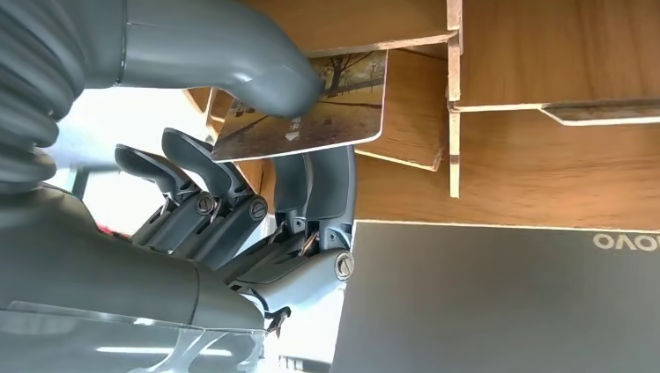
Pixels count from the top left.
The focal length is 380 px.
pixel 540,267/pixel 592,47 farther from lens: Pixel 540,267
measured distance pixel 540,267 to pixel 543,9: 0.157m
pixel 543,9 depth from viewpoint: 0.138m
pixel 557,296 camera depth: 0.223m
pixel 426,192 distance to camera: 0.181m
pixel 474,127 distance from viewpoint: 0.186m
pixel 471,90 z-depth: 0.136m
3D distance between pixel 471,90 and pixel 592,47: 0.040m
